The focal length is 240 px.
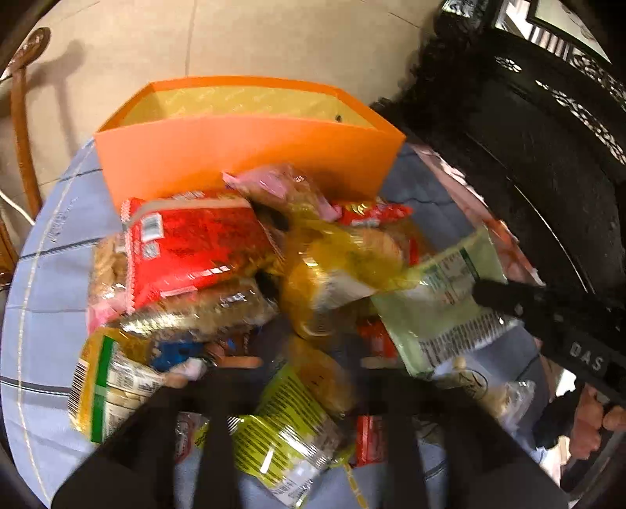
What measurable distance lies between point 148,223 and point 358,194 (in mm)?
251

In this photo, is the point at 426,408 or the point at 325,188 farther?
the point at 325,188

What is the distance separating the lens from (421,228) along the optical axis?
334 mm

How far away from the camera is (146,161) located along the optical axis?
170mm

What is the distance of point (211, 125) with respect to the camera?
6.68 inches

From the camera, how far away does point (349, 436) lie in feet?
0.460

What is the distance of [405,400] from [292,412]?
9.0 cm

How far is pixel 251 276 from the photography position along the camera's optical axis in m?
0.149

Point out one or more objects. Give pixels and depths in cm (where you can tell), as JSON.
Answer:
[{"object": "red noodle-type packet", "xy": [188, 250], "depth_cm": 12.9}, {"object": "yellow-green printed packet", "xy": [282, 434], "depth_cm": 11.1}, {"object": "crinkly yellow clear bag", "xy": [332, 274]}]

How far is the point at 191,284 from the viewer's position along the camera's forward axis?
4.86 inches

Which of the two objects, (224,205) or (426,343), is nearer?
(426,343)

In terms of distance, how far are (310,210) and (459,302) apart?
13.8 centimetres

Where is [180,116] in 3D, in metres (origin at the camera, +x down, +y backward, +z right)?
(-0.237, -0.306, -0.217)

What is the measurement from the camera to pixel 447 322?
5.52 inches

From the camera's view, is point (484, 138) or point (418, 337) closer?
point (418, 337)

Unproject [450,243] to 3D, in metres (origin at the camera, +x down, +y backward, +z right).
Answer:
(-0.023, -0.332, 0.220)

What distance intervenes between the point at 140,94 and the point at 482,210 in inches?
26.09

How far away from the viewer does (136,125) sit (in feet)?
0.456
